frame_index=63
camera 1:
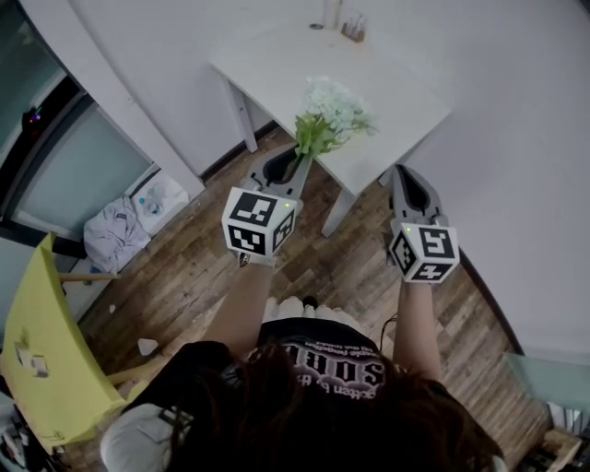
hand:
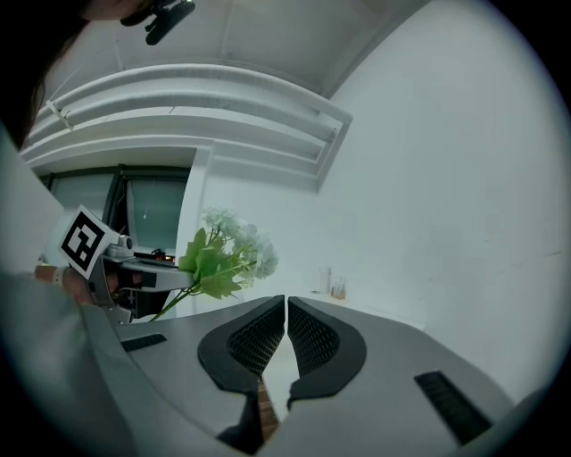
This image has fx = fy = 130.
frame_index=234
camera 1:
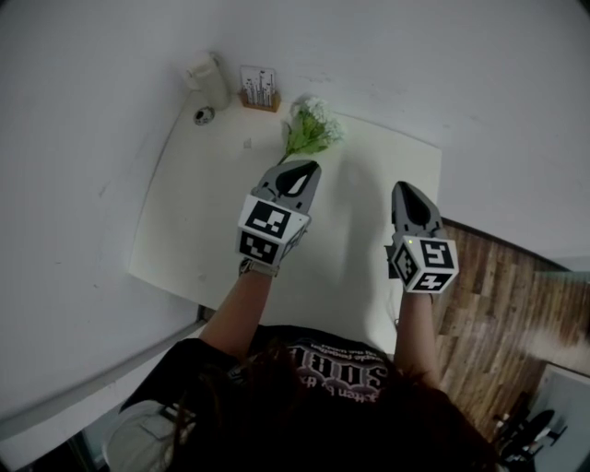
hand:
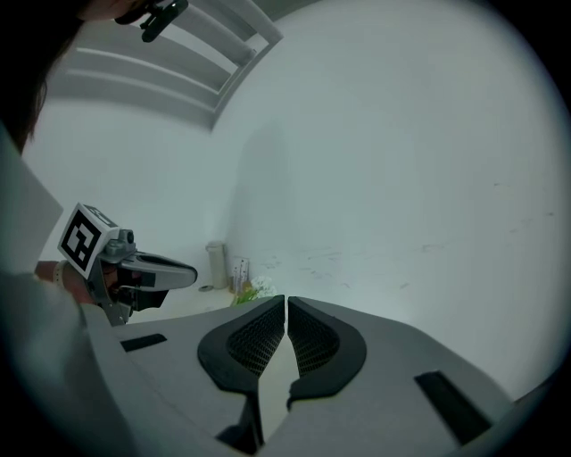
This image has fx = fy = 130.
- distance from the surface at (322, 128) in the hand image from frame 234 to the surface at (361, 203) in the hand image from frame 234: 22 centimetres
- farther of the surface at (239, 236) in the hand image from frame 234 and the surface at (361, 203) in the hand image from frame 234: the surface at (239, 236) in the hand image from frame 234
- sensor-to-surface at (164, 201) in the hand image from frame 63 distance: 96 centimetres
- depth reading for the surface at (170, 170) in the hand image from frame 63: 93 centimetres
